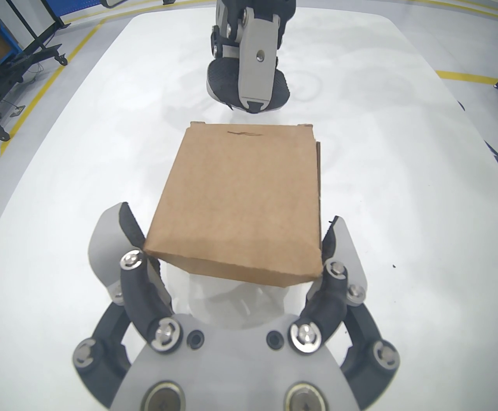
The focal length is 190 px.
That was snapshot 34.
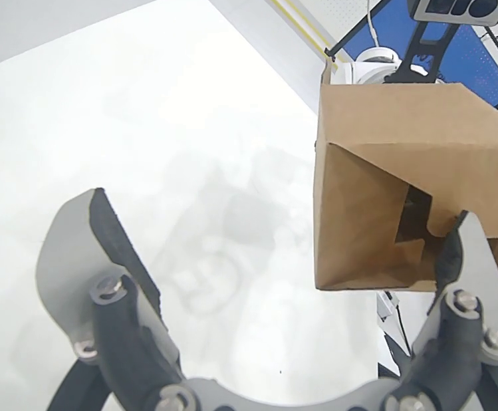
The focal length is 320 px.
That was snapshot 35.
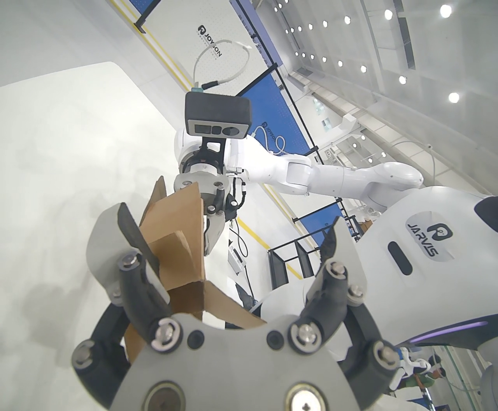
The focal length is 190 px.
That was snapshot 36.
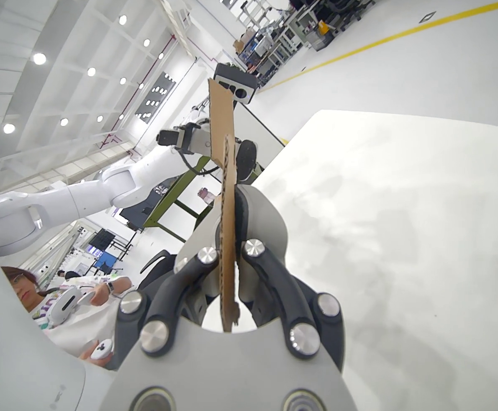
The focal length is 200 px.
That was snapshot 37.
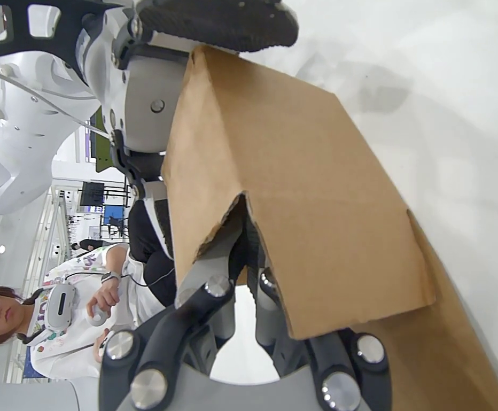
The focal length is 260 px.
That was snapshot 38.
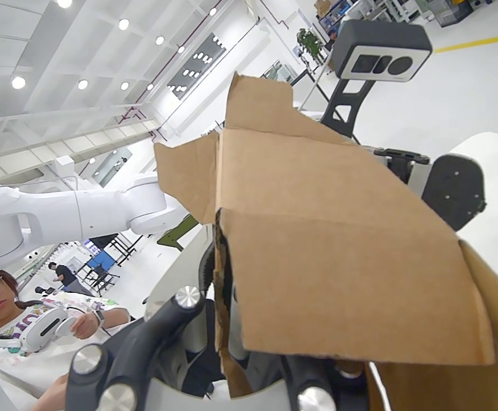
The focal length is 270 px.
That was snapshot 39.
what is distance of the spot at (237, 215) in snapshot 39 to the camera About 79 mm
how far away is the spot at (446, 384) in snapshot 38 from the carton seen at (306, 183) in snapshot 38 About 89 mm
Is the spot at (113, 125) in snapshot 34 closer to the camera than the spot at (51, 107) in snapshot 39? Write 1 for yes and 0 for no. 1
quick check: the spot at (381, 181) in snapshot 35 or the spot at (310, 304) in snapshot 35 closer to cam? The spot at (381, 181) in snapshot 35
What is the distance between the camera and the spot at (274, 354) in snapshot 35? About 360 mm
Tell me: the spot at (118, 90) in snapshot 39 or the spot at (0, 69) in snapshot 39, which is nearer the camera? The spot at (0, 69) in snapshot 39
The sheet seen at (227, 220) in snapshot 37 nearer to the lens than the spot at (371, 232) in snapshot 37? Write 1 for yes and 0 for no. 1
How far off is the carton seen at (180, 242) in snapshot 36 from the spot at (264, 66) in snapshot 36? About 3083 mm
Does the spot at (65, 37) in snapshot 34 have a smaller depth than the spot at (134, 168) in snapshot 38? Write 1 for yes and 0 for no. 0
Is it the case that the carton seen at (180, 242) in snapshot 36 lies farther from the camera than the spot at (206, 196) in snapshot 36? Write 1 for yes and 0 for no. 0
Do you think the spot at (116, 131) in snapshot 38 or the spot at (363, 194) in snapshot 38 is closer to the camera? The spot at (363, 194) in snapshot 38
